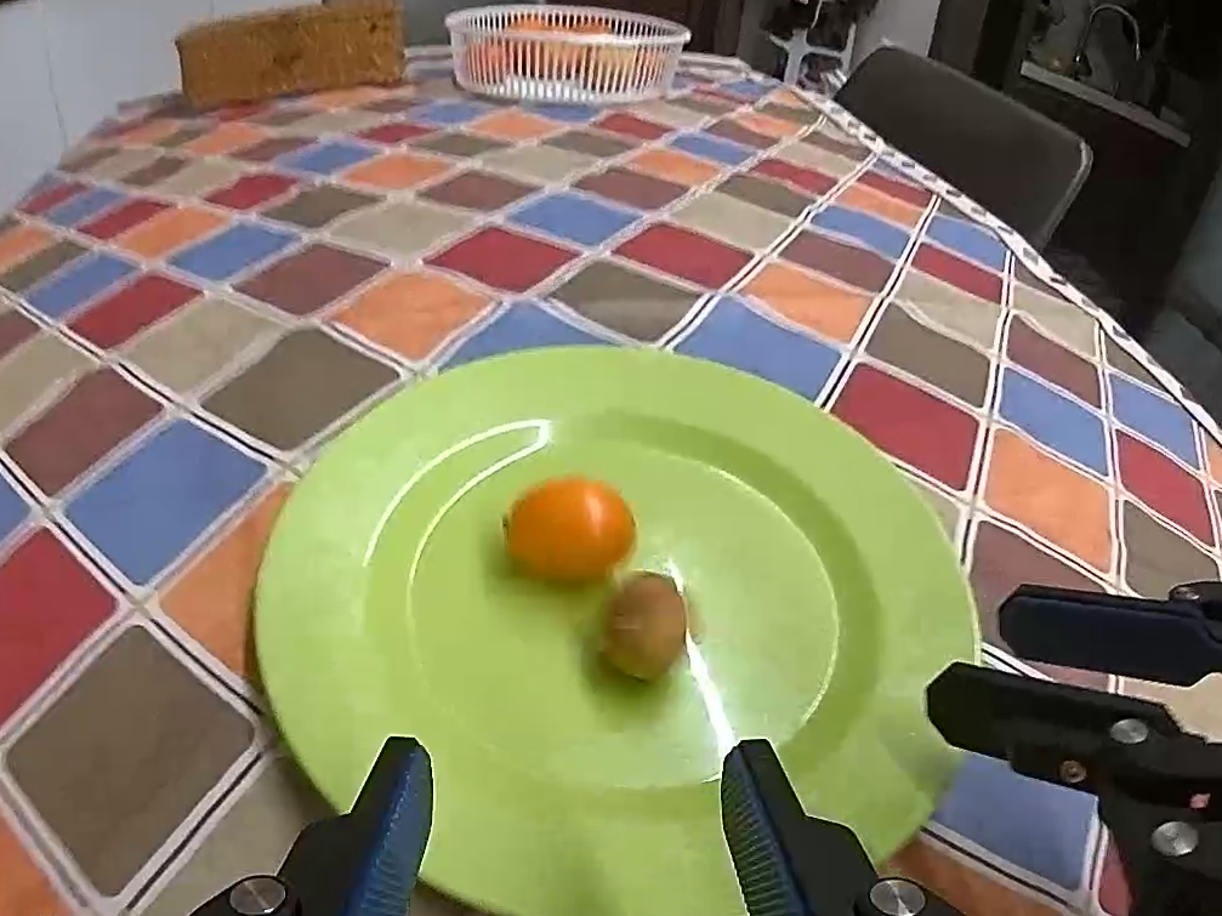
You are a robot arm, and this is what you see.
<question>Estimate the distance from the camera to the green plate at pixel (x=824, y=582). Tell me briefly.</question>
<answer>23.9 centimeters.</answer>
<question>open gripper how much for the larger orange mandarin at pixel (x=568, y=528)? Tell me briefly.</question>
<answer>Roughly 3.9 centimeters.</answer>
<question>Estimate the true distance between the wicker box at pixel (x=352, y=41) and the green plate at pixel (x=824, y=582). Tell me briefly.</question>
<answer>Around 76.9 centimeters, point to point.</answer>
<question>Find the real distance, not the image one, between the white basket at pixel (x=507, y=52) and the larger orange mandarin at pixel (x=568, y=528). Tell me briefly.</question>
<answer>Around 65.2 centimeters.</answer>
